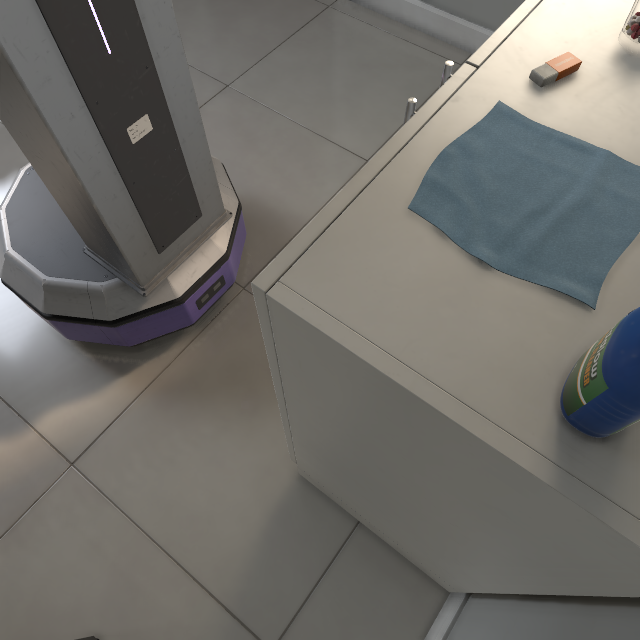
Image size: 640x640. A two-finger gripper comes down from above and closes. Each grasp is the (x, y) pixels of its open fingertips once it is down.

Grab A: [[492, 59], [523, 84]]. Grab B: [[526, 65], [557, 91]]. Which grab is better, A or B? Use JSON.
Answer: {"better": "B", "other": "misses"}

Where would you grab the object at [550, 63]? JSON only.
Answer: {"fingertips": [[540, 62], [568, 82]]}

